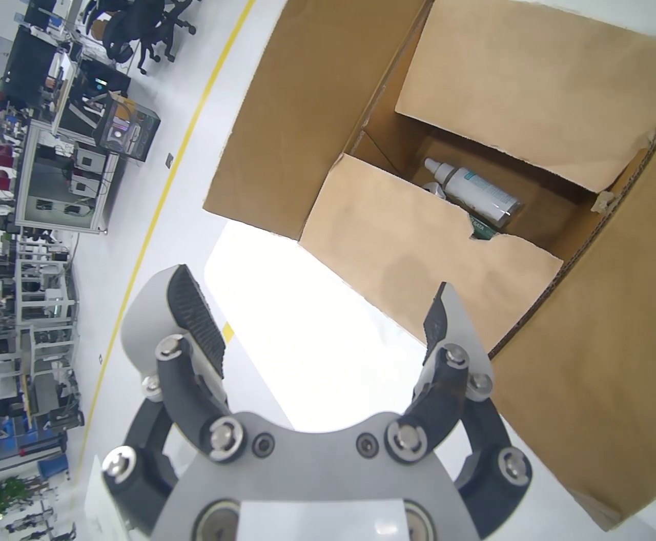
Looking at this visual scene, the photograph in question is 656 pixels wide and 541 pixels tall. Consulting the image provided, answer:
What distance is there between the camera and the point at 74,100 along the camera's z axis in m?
2.032

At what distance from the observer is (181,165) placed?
6.613 feet

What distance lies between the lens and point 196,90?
1.939 m

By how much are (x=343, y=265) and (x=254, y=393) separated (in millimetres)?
1399

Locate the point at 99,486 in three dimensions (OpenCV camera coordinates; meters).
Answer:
(-1.237, 1.203, 1.226)

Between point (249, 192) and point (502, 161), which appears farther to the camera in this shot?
point (502, 161)

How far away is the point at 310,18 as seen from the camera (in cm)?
19.9

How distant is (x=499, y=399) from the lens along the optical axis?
19.3 centimetres

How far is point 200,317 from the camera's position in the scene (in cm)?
10.5

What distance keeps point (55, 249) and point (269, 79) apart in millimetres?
5875

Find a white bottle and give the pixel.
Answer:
[473,189]

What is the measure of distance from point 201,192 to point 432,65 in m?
1.914

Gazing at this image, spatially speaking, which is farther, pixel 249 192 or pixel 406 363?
pixel 406 363

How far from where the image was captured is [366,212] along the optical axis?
0.857 ft

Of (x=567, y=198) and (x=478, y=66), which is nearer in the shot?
(x=478, y=66)

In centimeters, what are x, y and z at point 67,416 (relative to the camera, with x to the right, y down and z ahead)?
(-404.8, 231.7, 358.9)

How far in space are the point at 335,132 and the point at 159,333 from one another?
267 millimetres

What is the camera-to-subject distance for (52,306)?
3638mm
